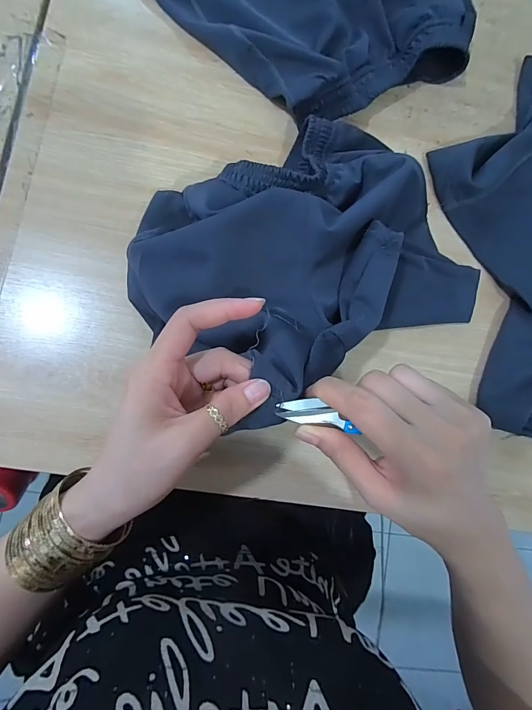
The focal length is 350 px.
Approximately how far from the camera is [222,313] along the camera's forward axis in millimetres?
198

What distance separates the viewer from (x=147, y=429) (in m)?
0.186

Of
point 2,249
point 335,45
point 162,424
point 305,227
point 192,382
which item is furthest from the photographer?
point 335,45

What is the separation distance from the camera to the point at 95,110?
0.348m

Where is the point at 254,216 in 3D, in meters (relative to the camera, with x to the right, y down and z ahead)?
(-0.011, -0.118, 0.288)

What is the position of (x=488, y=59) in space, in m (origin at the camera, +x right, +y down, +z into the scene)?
(0.282, -0.376, 0.433)

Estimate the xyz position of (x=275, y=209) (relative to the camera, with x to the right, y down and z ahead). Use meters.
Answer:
(0.007, -0.124, 0.290)

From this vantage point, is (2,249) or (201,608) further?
(2,249)

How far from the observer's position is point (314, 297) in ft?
1.017

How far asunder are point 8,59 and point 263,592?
571 millimetres

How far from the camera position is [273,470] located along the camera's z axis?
0.373 metres

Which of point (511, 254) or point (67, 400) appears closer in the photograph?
point (67, 400)

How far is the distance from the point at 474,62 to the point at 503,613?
0.571m

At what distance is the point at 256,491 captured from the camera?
37.1 cm

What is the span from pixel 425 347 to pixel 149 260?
31.1 centimetres

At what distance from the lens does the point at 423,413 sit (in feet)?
0.661

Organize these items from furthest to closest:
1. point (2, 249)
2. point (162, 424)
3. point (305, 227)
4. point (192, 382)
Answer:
1. point (2, 249)
2. point (305, 227)
3. point (192, 382)
4. point (162, 424)

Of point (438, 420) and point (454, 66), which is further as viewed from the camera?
point (454, 66)

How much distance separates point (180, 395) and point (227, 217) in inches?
6.20

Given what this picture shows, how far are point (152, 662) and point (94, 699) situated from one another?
0.027 metres

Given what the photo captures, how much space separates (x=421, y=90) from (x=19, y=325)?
52.8 centimetres

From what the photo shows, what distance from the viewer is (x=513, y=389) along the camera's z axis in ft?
1.317

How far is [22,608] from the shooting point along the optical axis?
0.226 m
